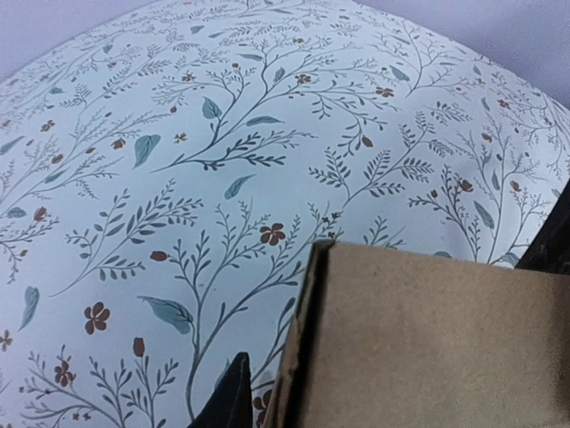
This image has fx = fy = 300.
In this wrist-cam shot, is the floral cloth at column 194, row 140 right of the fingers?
No.
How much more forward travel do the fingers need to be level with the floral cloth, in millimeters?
It's 143 millimetres.
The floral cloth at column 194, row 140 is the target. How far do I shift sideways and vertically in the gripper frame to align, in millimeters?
It's 63 millimetres left and 45 millimetres up in the gripper's frame.
